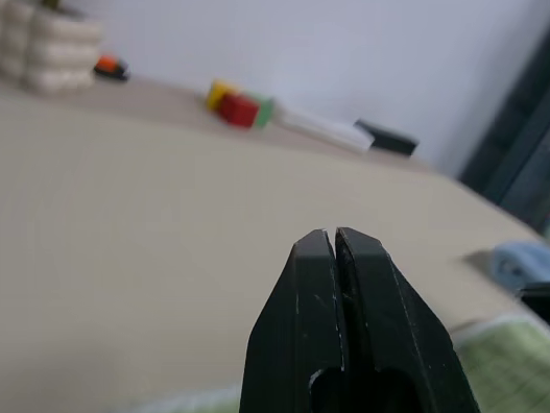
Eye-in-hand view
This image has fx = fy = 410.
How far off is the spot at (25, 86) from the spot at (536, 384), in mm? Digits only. 532
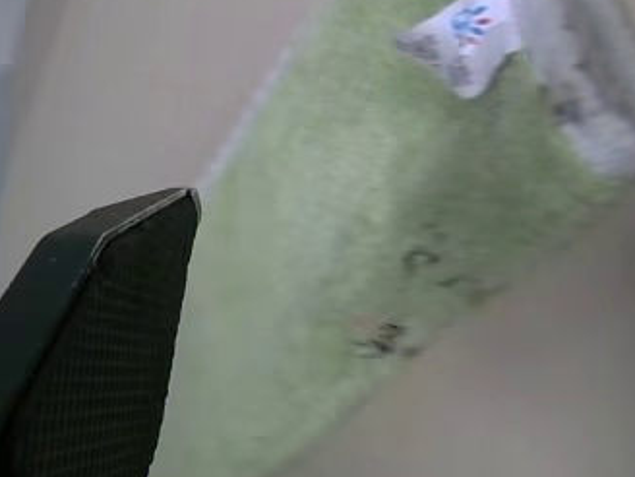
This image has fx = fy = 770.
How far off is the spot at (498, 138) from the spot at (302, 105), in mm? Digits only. 91
